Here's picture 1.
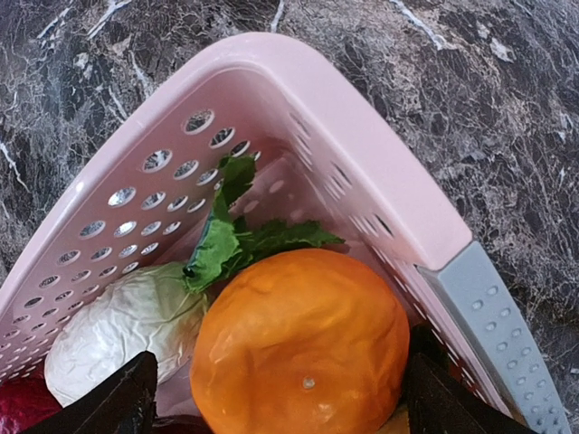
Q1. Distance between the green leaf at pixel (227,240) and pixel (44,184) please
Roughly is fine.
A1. Approximately 155 millimetres

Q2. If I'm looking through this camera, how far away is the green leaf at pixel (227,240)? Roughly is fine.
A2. Approximately 110 millimetres

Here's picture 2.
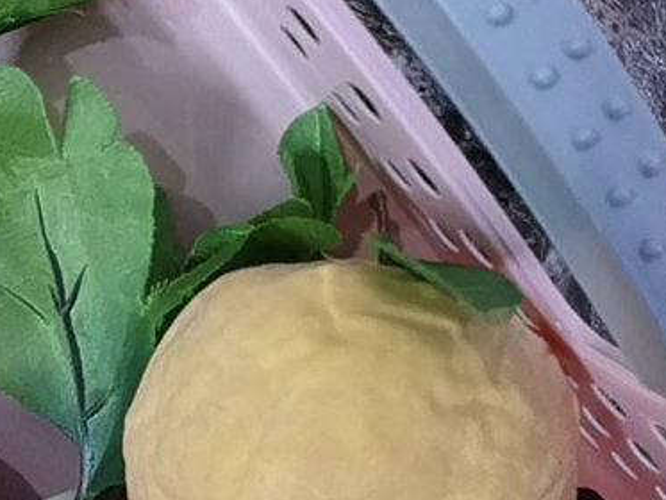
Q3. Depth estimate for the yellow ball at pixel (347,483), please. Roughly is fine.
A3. Approximately 64 millimetres

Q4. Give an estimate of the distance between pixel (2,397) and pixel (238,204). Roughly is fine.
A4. Approximately 74 millimetres

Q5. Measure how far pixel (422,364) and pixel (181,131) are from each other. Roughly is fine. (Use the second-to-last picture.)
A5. Approximately 97 millimetres

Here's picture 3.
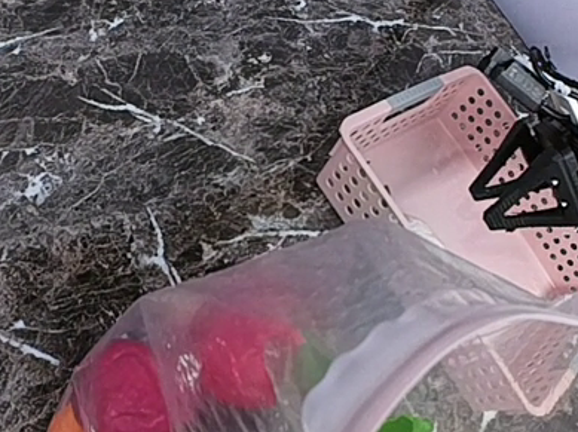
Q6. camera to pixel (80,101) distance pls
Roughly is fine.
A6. Approximately 423 millimetres

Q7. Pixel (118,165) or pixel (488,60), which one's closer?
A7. Pixel (488,60)

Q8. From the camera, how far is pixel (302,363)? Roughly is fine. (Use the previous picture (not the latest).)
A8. Approximately 69 millimetres

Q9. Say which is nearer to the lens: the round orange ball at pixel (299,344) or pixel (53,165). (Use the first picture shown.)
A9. The round orange ball at pixel (299,344)

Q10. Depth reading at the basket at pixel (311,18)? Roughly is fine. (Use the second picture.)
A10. Approximately 79 millimetres

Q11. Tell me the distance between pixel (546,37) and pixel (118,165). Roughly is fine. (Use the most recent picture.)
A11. Approximately 710 millimetres

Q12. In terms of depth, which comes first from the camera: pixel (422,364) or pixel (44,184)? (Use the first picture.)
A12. Pixel (422,364)

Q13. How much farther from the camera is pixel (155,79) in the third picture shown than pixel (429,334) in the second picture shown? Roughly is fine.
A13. 385 millimetres

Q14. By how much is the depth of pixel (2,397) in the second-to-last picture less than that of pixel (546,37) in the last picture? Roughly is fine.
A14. 615 millimetres

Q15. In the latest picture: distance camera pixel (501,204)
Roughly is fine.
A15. Approximately 371 millimetres

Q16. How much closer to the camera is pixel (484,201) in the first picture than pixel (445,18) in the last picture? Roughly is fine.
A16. 527 millimetres

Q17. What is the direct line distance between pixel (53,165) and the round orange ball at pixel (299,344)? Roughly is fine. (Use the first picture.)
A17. Approximately 190 millimetres

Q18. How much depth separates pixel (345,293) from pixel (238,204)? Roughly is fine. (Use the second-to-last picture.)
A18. Approximately 54 millimetres

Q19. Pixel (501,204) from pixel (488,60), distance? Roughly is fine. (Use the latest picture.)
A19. Approximately 111 millimetres

